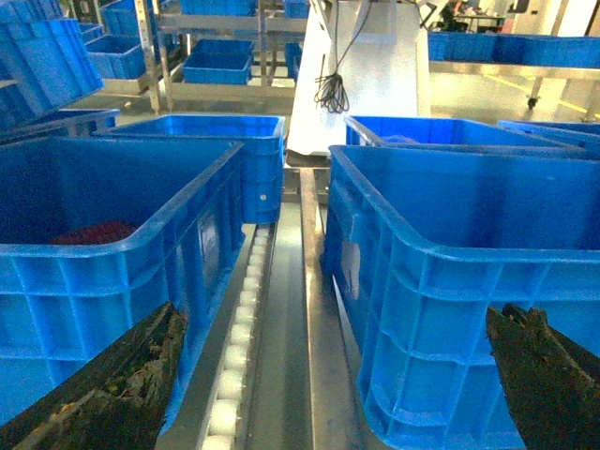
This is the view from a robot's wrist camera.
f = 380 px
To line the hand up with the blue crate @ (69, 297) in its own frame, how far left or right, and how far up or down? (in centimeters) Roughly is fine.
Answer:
left by 15 centimeters; down by 7 centimeters
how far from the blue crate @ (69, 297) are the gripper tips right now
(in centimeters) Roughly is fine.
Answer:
approx. 19 centimeters
